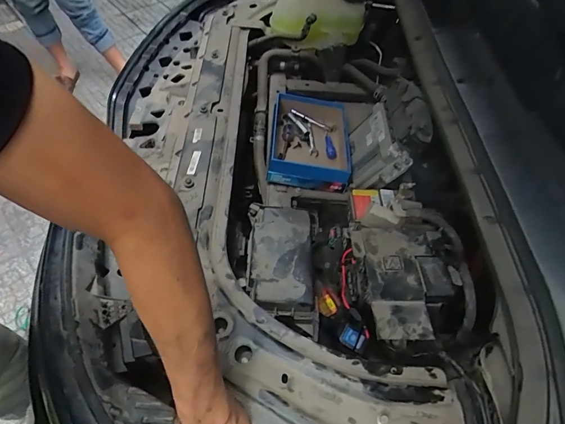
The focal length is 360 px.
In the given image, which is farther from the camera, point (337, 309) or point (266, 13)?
point (266, 13)

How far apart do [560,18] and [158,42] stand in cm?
97.0

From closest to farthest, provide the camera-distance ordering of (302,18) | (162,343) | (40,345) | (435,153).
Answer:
(162,343) < (40,345) < (435,153) < (302,18)

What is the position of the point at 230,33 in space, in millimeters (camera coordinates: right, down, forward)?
(-140, -475, 962)

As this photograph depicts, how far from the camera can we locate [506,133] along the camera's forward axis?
575 mm

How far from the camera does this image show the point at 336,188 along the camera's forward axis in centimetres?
77.5

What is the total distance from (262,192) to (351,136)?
0.24 meters

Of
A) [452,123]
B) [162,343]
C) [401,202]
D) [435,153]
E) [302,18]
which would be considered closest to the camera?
[162,343]

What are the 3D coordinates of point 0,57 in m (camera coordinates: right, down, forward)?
(-0.161, -0.089, 0.202)

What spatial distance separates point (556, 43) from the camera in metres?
0.61

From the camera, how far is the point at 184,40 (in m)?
1.08

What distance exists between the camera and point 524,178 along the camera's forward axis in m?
0.54

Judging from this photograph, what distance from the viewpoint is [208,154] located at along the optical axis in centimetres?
70.1

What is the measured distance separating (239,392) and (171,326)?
18.4cm

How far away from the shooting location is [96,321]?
55.9 centimetres

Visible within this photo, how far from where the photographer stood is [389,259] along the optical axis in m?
0.59

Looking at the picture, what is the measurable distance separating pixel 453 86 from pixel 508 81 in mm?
87

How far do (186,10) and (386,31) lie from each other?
2.068 ft

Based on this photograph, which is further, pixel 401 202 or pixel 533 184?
pixel 401 202

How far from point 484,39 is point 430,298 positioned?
54.8cm

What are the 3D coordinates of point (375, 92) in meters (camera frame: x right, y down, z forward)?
(0.233, -0.300, 0.922)

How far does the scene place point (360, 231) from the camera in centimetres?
62.4

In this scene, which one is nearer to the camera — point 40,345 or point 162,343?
point 162,343
